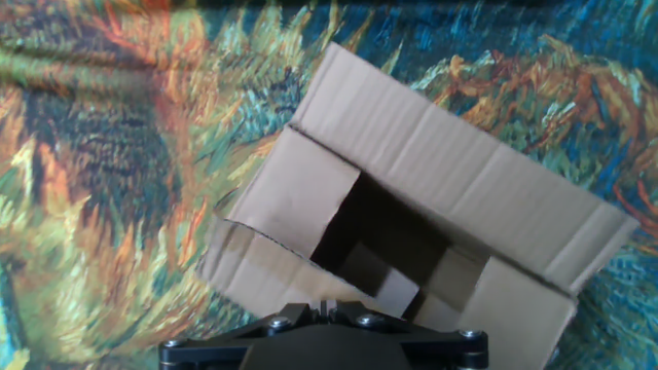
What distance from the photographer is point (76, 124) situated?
441mm

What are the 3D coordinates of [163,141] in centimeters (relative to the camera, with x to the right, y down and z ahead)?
(-15.8, -3.7, 43.7)

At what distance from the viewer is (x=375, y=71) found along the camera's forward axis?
0.269 metres

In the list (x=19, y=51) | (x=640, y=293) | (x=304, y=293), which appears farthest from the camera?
(x=19, y=51)

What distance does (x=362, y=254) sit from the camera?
362mm

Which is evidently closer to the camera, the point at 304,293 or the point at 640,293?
the point at 304,293

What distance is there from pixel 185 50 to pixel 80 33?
0.336 feet

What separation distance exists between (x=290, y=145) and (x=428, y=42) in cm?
22.0

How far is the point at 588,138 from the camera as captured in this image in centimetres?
42.4

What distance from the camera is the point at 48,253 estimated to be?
1.411 ft

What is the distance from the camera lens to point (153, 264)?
0.425m

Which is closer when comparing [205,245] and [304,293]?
[304,293]

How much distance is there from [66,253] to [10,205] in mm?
71

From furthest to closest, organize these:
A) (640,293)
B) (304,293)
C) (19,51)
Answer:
(19,51), (640,293), (304,293)

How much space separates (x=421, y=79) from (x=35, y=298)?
40.8cm

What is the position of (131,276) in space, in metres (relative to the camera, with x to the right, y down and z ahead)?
(-0.183, 0.088, 0.425)

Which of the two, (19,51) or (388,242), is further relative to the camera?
(19,51)

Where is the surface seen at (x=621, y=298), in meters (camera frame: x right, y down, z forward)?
(0.253, 0.103, 0.408)

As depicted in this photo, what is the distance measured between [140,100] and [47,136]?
0.094 metres

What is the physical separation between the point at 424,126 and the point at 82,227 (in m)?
0.336

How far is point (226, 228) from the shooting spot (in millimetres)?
283

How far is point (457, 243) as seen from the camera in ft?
1.265

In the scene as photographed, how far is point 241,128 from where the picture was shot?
17.20 inches
